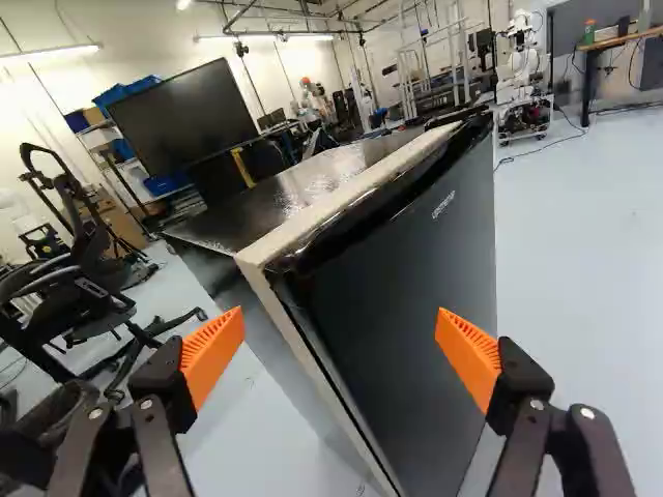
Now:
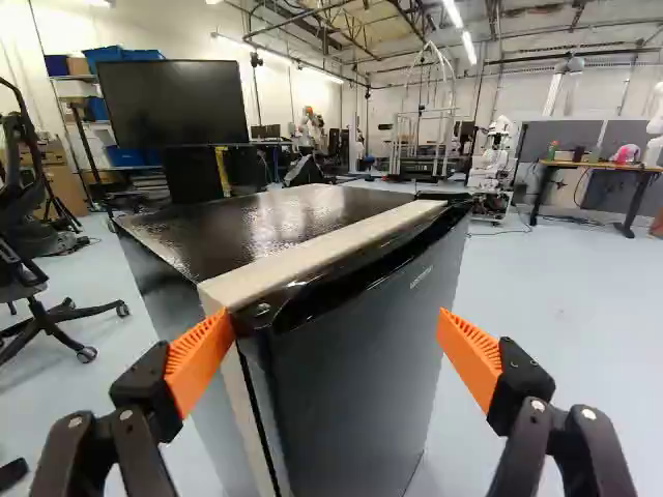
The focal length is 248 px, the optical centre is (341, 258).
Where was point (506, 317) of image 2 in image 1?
[566, 235]
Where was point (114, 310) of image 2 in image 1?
[194, 316]
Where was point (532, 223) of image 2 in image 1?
[585, 123]
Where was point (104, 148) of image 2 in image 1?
[141, 183]
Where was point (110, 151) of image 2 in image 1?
[147, 184]
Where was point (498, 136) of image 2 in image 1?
[520, 34]
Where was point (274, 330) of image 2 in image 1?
[299, 270]
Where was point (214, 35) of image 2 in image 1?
[196, 39]
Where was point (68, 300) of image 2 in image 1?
[157, 317]
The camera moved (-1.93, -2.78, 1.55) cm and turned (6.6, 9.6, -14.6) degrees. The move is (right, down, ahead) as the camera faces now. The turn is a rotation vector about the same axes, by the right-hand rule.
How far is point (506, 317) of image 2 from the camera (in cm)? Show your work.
Same point in image 1: (566, 235)
Lens distortion: small
Without the rotation = (566, 235) rotated by (-6.6, -9.6, 14.6) degrees = (497, 310)
Parallax in x = 497 - 506 = -9 px, too small to triangulate
Depth ≈ 143.7 cm
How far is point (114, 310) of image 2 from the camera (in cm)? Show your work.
Same point in image 1: (194, 316)
Lens distortion: small
Without the rotation = (194, 316) rotated by (-6.6, -9.6, 14.6) degrees = (110, 305)
Parallax in y = 305 - 310 = -5 px, too small to triangulate
Depth ≈ 146.9 cm
